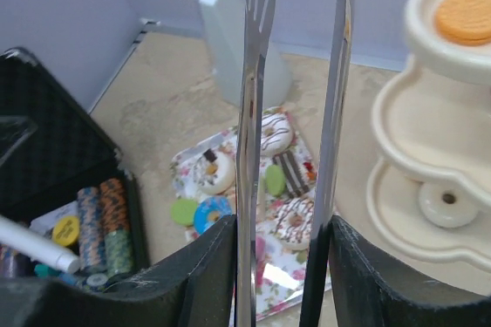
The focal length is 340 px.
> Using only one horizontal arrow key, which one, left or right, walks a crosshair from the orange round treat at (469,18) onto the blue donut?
left
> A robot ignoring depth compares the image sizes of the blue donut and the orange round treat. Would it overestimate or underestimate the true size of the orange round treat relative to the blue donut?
overestimate
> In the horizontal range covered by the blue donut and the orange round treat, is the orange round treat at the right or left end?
right
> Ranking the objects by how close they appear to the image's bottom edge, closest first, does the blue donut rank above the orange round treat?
yes
